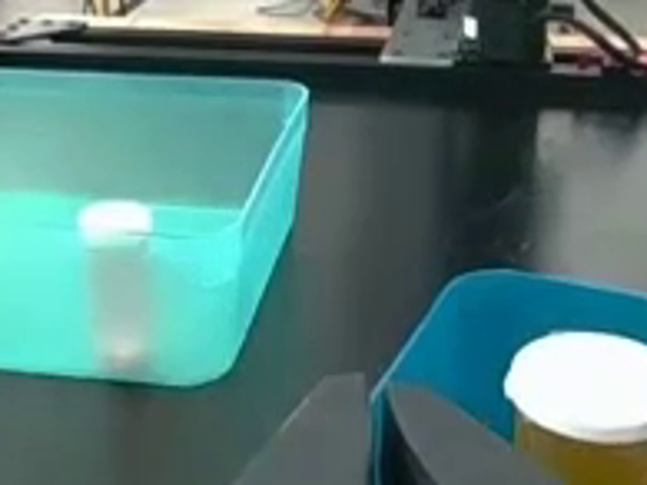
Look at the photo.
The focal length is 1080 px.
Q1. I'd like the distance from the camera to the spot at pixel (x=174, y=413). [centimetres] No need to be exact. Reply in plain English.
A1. It's 41cm away.

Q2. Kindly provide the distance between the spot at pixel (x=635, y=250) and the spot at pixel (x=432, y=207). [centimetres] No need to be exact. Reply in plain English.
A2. 10cm or so.

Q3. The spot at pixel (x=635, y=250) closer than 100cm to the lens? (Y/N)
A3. Y.

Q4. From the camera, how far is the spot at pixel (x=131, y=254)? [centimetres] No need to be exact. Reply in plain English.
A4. It's 40cm away.

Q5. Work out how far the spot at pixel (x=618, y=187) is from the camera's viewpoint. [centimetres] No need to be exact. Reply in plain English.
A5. Somewhere near 58cm.

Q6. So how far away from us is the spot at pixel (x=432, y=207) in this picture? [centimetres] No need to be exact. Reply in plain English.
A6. Somewhere near 56cm.

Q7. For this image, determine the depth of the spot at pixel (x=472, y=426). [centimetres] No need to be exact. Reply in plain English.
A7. It's roughly 9cm from the lens.

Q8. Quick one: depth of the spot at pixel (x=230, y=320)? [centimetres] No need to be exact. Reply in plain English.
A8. I'd say 42cm.

